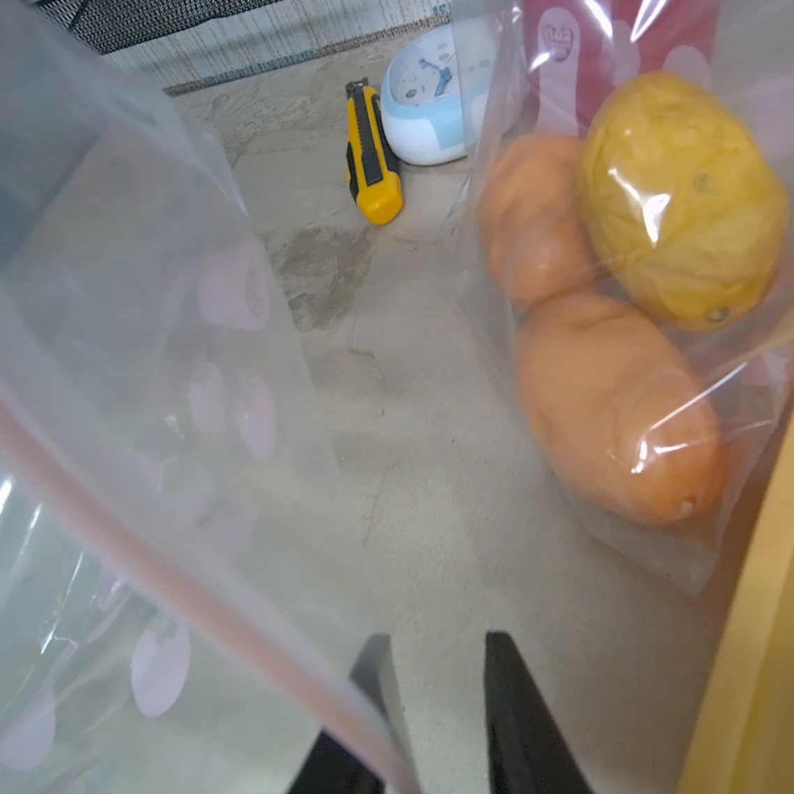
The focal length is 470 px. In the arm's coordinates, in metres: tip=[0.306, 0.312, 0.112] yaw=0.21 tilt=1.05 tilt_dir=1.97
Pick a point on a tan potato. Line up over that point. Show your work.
Tan potato: pixel (620, 414)
Where the gripper would land: (521, 689)
Offset right in the picture ≈ 0.047 m
Offset up in the picture ≈ 0.066 m
Picture right, in the arm's axes = (cos(yaw), sin(yaw)) = (cos(0.21), sin(0.21)) = (0.978, 0.208)
Picture up, in the arm's axes = (-sin(yaw), cos(yaw)) = (-0.208, 0.978)
Move = offset right · picture right + offset up · picture up = 0.047 · (0.978, 0.208) + 0.066 · (-0.208, 0.978) = (0.032, 0.074) m
Goal = tip + move = (0.306, 0.312) + (0.032, 0.074) = (0.338, 0.386) m
Length of the move = √(0.032² + 0.074²) = 0.081 m
Lined up before moving (within 0.02 m)? 0.081 ≥ 0.02, so no
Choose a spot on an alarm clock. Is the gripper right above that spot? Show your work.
Alarm clock: pixel (434, 86)
Where the gripper would land: (521, 689)
Offset right in the picture ≈ -0.025 m
Offset up in the picture ≈ 0.338 m
Picture right, in the arm's axes = (cos(yaw), sin(yaw)) = (cos(0.21), sin(0.21)) = (0.978, 0.208)
Picture up, in the arm's axes = (-sin(yaw), cos(yaw)) = (-0.208, 0.978)
Move = offset right · picture right + offset up · picture up = -0.025 · (0.978, 0.208) + 0.338 · (-0.208, 0.978) = (-0.095, 0.325) m
Goal = tip + move = (0.306, 0.312) + (-0.095, 0.325) = (0.211, 0.637) m
Length of the move = √((-0.095)² + 0.325²) = 0.339 m
Lined up (within 0.02 m)? 0.339 ≥ 0.02, so no
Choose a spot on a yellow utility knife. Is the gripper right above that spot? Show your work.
Yellow utility knife: pixel (374, 165)
Where the gripper would land: (521, 689)
Offset right in the picture ≈ -0.073 m
Offset up in the picture ≈ 0.292 m
Picture right, in the arm's axes = (cos(yaw), sin(yaw)) = (cos(0.21), sin(0.21)) = (0.978, 0.208)
Picture up, in the arm's axes = (-sin(yaw), cos(yaw)) = (-0.208, 0.978)
Move = offset right · picture right + offset up · picture up = -0.073 · (0.978, 0.208) + 0.292 · (-0.208, 0.978) = (-0.132, 0.270) m
Goal = tip + move = (0.306, 0.312) + (-0.132, 0.270) = (0.174, 0.582) m
Length of the move = √((-0.132)² + 0.270²) = 0.301 m
Lined up (within 0.02 m)? 0.301 ≥ 0.02, so no
